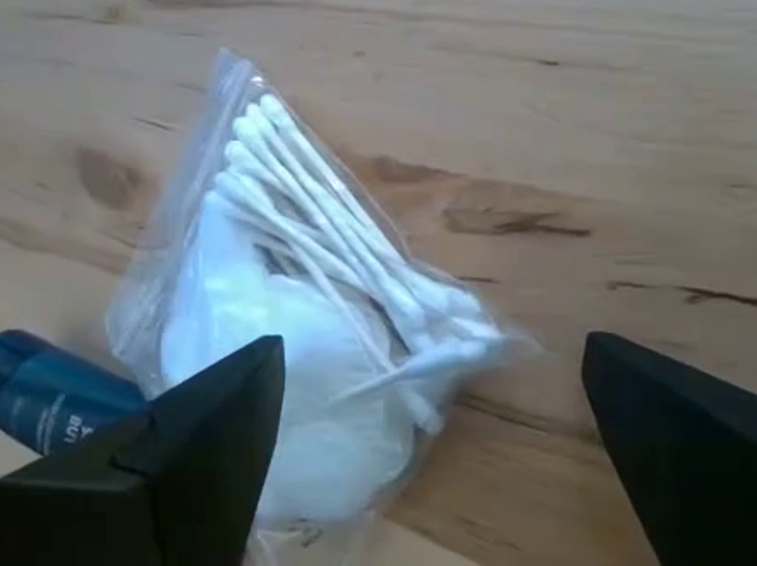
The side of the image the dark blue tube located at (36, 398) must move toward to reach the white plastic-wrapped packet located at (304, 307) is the right.
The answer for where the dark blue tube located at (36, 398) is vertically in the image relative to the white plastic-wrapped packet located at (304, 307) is down.
